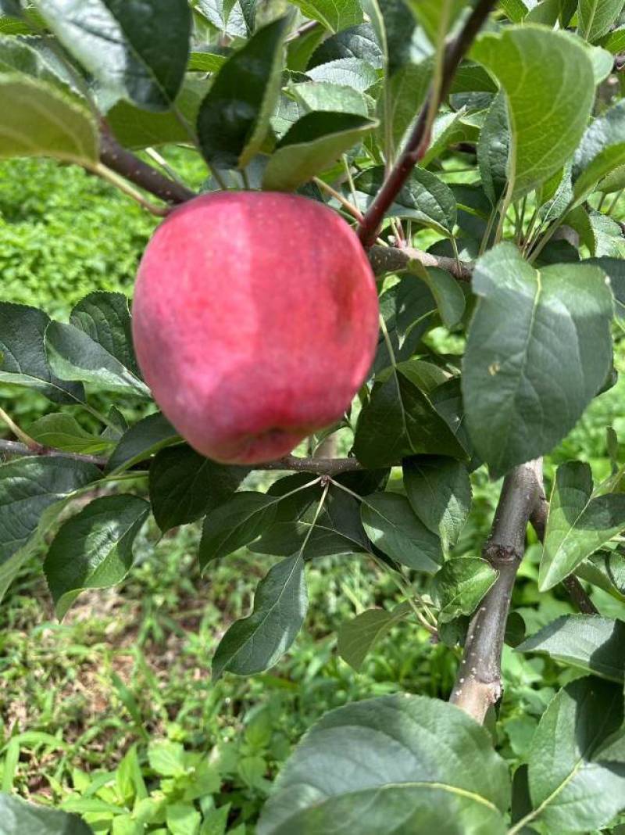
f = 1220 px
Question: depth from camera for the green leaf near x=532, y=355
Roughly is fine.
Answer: around 39 cm

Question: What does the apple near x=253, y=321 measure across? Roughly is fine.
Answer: around 7 cm

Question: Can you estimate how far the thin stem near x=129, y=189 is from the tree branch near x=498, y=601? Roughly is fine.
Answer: around 24 cm

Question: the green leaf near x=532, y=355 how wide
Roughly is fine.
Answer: around 5 cm

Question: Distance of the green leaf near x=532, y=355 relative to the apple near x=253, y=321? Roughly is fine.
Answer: around 9 cm

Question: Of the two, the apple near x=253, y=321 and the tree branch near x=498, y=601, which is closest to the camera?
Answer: the apple

